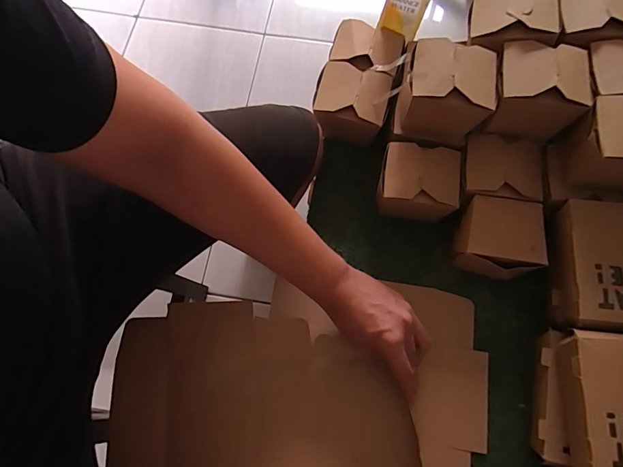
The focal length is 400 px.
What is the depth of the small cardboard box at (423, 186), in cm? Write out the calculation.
Opposite edges: (378, 182), (460, 182)
Physical size ≈ 11.2 cm
Apparent size = 460 - 378 = 82 px
Distance from the camera = focal length * physical size / apparent size = 400 * 11.2 / 82 = 54.6 cm
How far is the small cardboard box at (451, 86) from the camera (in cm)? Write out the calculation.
Opposite edges: (445, 38), (445, 146)
Physical size ≈ 13.6 cm
Apparent size = 146 - 38 = 108 px
Distance from the camera = focal length * physical size / apparent size = 400 * 13.6 / 108 = 50.4 cm
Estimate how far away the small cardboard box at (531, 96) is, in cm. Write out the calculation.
Opposite edges: (483, 129), (587, 51)
Physical size ≈ 16.0 cm
Apparent size = sqrt((587 - 483)^2 + (129 - 51)^2) = 130 px
Distance from the camera = focal length * physical size / apparent size = 400 * 16.0 / 130 = 49.2 cm
